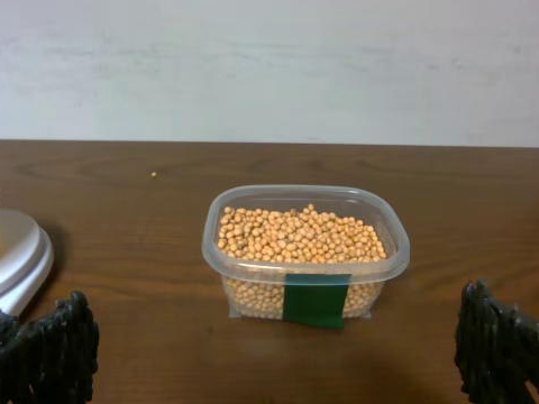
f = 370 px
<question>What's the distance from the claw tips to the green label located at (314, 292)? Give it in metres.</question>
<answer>0.173 metres.</answer>
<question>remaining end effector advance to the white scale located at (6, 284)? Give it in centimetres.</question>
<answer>15.4 centimetres.</answer>
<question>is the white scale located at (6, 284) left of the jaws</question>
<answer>Yes.</answer>
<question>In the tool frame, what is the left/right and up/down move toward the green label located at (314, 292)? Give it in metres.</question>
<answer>0.033 metres right, 0.098 metres down.</answer>
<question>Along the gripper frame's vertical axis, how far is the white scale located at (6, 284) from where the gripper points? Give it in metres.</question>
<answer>0.105 metres down.</answer>
